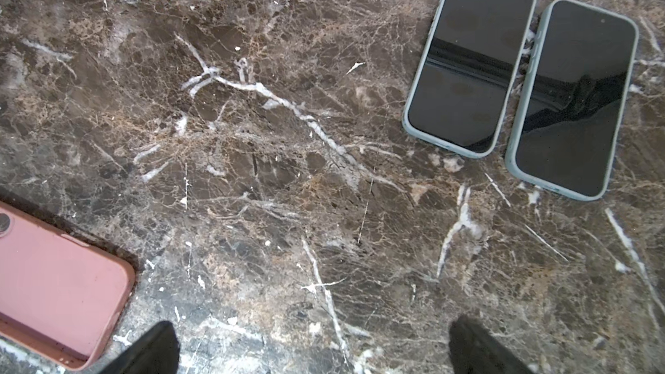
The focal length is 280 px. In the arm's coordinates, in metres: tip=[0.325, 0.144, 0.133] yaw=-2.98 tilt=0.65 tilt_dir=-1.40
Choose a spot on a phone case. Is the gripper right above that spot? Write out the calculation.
Phone case: pixel (41, 287)
Going straight down, the gripper lands at: (314, 275)
Error right in the picture ≈ -0.206 m
Error up in the picture ≈ -0.006 m
Picture right, in the arm's axes = (cos(yaw), sin(yaw)) = (cos(-2.98), sin(-2.98)) = (-0.987, -0.161)
Picture up, in the arm's axes = (-sin(yaw), cos(yaw)) = (0.161, -0.987)
Move = error right × picture right + error up × picture up = -0.206 × (-0.987, -0.161) + (-0.006) × (0.161, -0.987) = (0.202, 0.039) m
New position = tip + move = (0.325, 0.144) + (0.202, 0.039) = (0.527, 0.183) m
Distance to move = √(0.202² + 0.039²) = 0.206 m
Lined up (within 0.02 m)? 0.206 ≥ 0.02, so no
